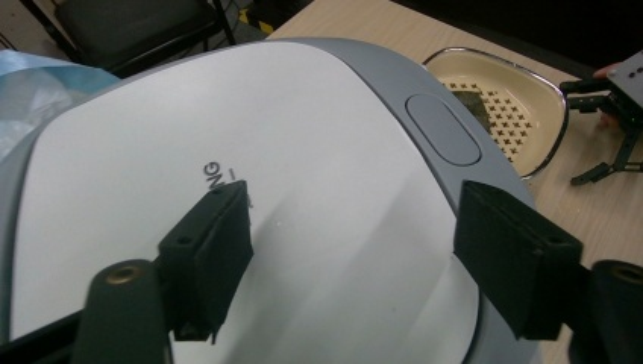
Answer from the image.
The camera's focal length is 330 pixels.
1. Range to the lid seen at (304,137)? (in centimeters) Reply in plain English.
Depth: 14.0 centimeters.
2. what is distance between the grey push button seen at (442,128) and the surface at (589,285)
(in centimeters) Reply in plain English.
Best guess: 9.2 centimeters.
3. By how much does the camera's distance to the grey push button seen at (442,128) exceed its distance to the surface at (593,282)? (in centimeters) Reply in plain English.
Approximately 8.2 centimeters.
4. Kindly provide the distance between the lid seen at (304,137) and the surface at (493,255). (in centimeters) Reply in plain English.
The distance is about 8.7 centimeters.
5. Judge whether the surface at (486,79) lies more than 90 centimeters away from the camera. Reply YES or NO.
NO
6. quick check: the surface at (260,196) or the surface at (589,285) closer to cam? Reply in plain English.
The surface at (589,285), it seems.
7. Could you estimate how far the surface at (502,257) is from the camera? (in centimeters) Reply in plain English.
I'd say 7.5 centimeters.
8. how far away is the surface at (194,220) from the camera in this shot
(in centimeters) Reply in plain English.
About 7.4 centimeters from the camera.
